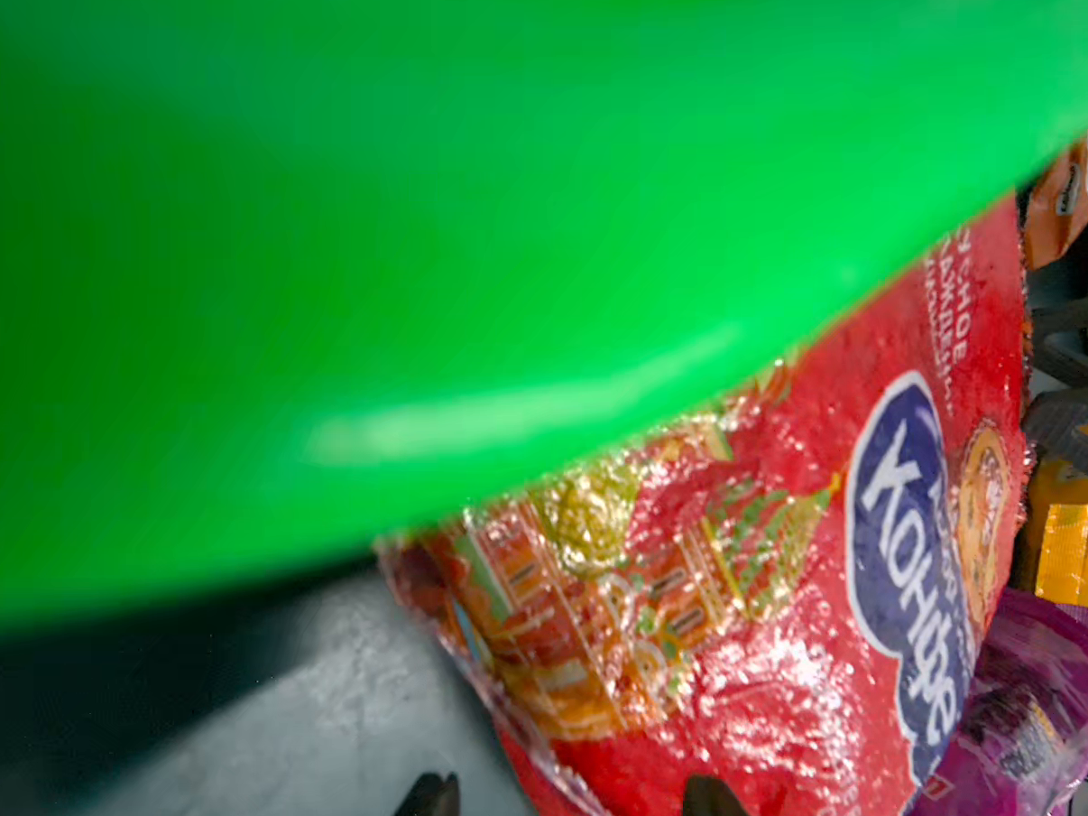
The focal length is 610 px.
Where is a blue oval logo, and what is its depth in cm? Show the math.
Location: (903, 560)
Opposite edges: (877, 403), (935, 766)
Apparent size = sqrt((935 - 877)**2 + (766 - 403)**2) = 368 px
Real size ~ 9.3 cm
Distance = focal length * real size / apparent size = 610 * 9.3 / 368 = 15.4 cm
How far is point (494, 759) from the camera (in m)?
0.142
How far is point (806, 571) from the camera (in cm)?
12.4
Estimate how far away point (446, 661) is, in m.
0.129
